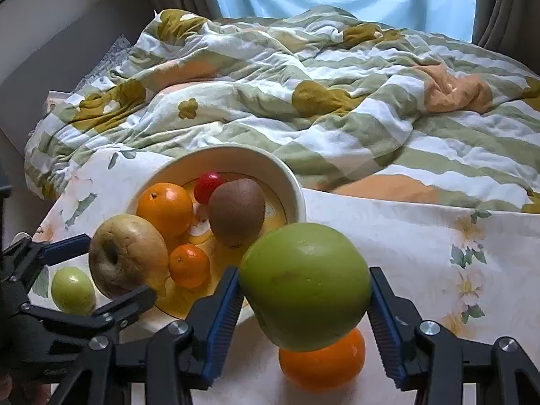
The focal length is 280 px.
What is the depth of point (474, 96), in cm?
58.6
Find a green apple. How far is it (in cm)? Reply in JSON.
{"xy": [304, 279], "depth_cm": 8.8}
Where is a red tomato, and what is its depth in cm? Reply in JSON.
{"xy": [210, 180], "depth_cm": 26.8}
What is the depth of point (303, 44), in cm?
84.1
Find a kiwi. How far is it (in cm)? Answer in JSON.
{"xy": [236, 207], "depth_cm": 22.6}
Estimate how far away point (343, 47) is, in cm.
85.9
